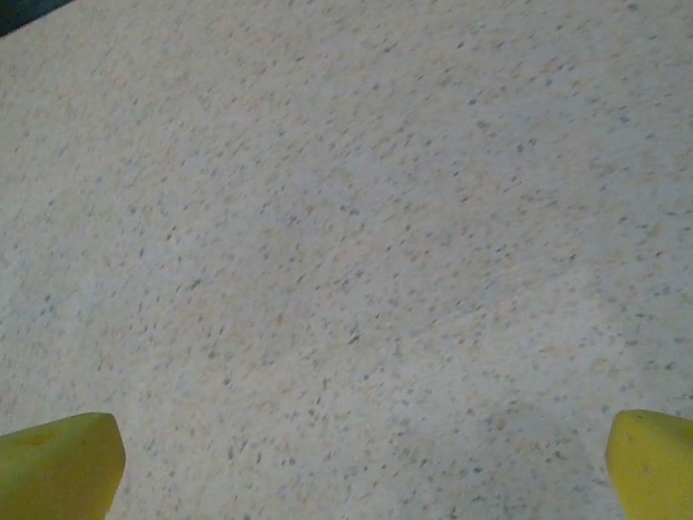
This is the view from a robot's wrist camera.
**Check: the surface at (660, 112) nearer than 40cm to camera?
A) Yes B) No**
A) Yes

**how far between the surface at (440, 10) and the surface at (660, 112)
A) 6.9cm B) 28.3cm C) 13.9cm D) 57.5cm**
C) 13.9cm

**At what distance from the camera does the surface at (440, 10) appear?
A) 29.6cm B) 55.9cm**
A) 29.6cm

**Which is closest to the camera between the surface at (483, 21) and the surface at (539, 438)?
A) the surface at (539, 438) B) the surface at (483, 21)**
A) the surface at (539, 438)

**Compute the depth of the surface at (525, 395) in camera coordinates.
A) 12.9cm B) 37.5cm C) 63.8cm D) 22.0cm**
D) 22.0cm

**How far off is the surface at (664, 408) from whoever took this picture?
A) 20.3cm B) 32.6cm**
A) 20.3cm

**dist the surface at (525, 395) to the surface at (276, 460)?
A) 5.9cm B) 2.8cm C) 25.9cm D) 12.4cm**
D) 12.4cm

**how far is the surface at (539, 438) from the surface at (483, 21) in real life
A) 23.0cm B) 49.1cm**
A) 23.0cm

